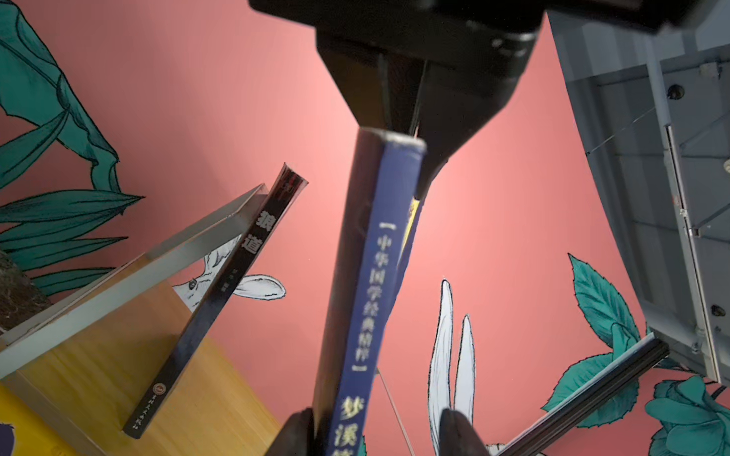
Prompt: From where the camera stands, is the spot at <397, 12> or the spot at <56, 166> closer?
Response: The spot at <397, 12>

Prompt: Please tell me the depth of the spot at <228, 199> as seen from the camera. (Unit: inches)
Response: 21.5 in

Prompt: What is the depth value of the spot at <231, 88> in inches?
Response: 20.2 in

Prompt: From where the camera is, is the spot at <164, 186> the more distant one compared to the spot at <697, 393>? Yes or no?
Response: No

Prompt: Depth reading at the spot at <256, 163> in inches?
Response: 21.4 in

